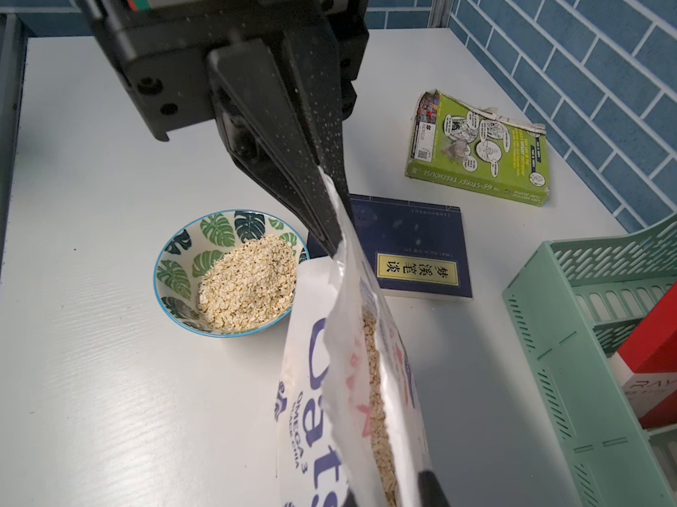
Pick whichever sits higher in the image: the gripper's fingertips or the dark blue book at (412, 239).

the dark blue book at (412, 239)

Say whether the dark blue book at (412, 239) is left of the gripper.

nope

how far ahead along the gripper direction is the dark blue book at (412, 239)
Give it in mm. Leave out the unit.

322

